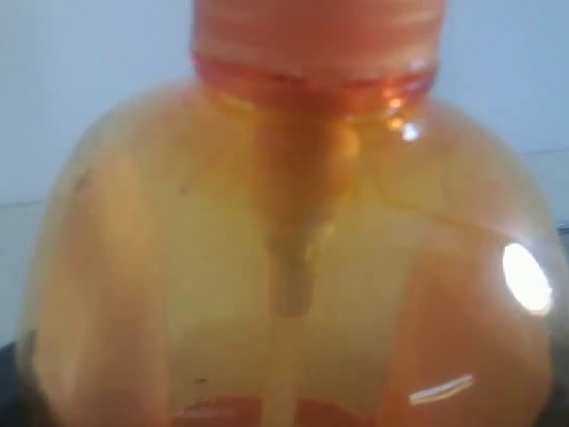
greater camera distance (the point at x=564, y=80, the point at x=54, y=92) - the point at x=564, y=80
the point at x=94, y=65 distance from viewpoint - 35 centimeters
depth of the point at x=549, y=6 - 39 centimeters
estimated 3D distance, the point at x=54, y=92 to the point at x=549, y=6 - 38 centimeters
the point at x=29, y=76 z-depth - 34 centimeters
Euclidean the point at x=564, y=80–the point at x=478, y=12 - 12 centimeters
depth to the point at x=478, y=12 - 38 centimeters
